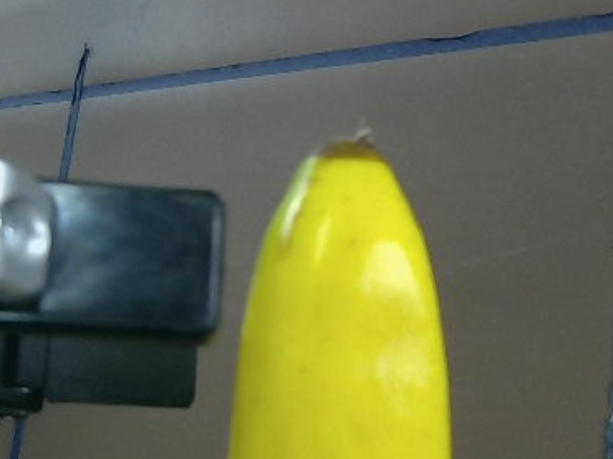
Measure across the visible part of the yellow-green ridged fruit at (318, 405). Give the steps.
Physical size ≈ 3.5 cm
Edges: (236, 402), (450, 411)
Size in pixels = √((450 − 236)² + (411 − 402)²) = 214 px
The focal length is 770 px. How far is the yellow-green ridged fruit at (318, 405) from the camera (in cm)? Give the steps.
Depth = focal length × physical size ÷ size in pixels = 770 × 3.5 ÷ 214 = 12.6 cm
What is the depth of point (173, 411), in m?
0.49
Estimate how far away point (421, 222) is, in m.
0.41
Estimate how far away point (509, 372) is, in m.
0.37
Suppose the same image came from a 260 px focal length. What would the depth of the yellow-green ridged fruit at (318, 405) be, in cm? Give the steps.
Depth = focal length × physical size ÷ size in pixels = 260 × 3.5 ÷ 214 = 4.3 cm
